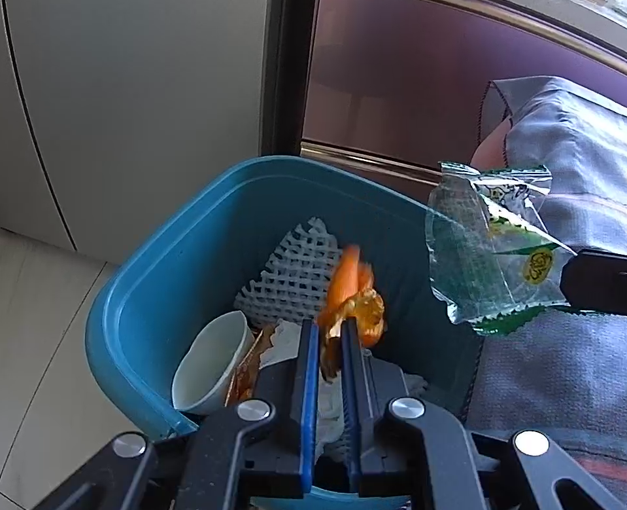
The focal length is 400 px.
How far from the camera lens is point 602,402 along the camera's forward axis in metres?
0.117

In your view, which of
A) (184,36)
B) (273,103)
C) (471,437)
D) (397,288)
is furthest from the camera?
(273,103)

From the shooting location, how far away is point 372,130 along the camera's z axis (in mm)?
655

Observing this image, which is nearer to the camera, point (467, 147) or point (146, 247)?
point (146, 247)

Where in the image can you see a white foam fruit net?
(286, 277)

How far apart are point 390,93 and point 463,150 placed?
163mm

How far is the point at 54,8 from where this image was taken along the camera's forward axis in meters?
0.458

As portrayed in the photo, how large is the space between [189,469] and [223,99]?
0.571m

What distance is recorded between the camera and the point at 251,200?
11.00 inches

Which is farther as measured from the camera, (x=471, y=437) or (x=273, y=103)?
(x=273, y=103)

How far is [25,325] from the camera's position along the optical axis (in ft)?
2.757

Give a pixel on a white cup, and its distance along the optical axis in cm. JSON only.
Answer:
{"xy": [208, 368], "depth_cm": 28.8}

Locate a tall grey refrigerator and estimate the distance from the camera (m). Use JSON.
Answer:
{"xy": [139, 2], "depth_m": 0.450}

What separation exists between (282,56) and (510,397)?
57.2 centimetres

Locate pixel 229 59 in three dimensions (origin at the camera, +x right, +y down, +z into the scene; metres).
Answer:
(-0.119, -0.271, 0.507)

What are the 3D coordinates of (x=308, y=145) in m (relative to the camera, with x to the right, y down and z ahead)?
(-0.010, -0.195, 0.703)

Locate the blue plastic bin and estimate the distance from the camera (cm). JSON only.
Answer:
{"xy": [139, 303], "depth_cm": 21.6}

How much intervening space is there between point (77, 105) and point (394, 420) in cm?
74.6

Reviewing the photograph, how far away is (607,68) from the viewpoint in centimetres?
46.0

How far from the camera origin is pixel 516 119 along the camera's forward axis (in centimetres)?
32.5

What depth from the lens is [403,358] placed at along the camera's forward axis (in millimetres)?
314
